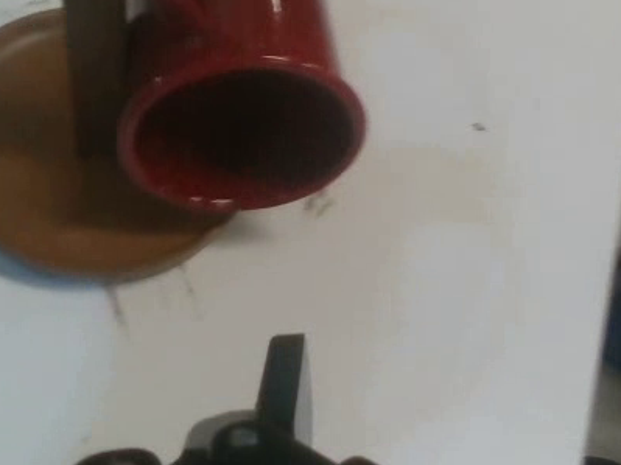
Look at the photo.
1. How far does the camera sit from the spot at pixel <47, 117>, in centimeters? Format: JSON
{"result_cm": 44.2}
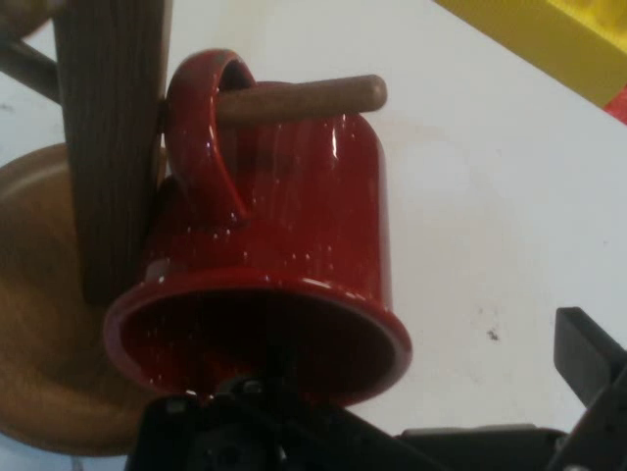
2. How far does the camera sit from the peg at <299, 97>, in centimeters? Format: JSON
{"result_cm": 14.9}
